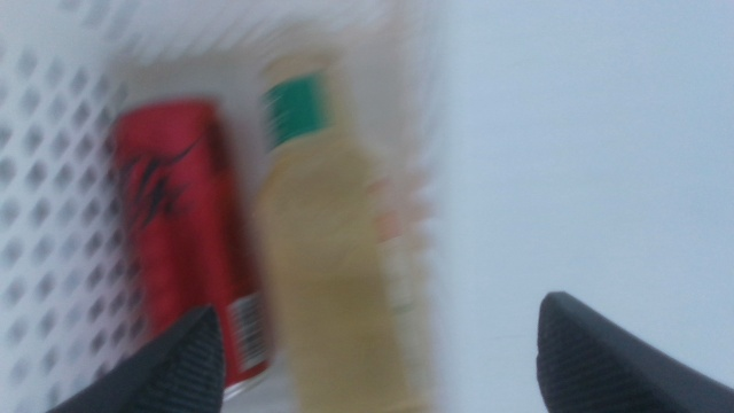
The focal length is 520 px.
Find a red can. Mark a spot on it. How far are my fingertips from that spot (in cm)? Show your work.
Where the fingertips would meet: pixel (388, 333), depth ≈ 11.9 cm
Red can: pixel (189, 240), depth ≈ 23.6 cm
Ahead = object depth − fingertip depth = 23.6 − 11.9 = 11.7 cm
Right of the fingertips ≈ -8.6 cm
Down from the fingertips ≈ -1.4 cm
Distance = √(ahead² + right² + down²) = √(11.7² + (-8.6)² + (-1.4)²) = 14.6 cm
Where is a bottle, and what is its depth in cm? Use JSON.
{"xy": [350, 340], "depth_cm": 22.9}
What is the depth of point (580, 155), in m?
0.290
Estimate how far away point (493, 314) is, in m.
0.293
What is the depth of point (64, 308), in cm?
22.2
